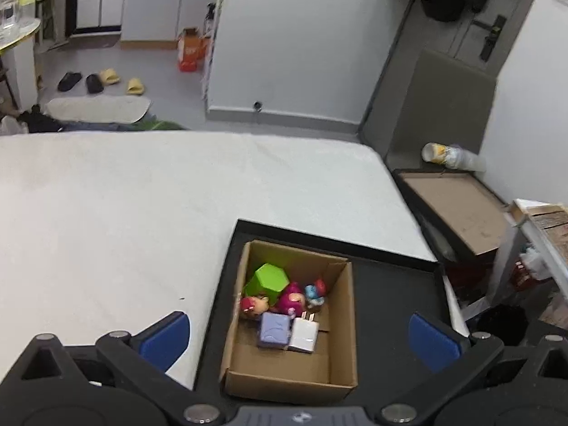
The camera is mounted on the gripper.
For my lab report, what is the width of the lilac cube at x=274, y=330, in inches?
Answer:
1.7 inches
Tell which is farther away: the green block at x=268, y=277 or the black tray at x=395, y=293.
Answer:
The black tray
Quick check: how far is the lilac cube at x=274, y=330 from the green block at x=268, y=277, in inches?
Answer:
3.1 inches
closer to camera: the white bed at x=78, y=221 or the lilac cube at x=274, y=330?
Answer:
The lilac cube
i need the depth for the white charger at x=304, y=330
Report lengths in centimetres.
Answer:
48.2 centimetres
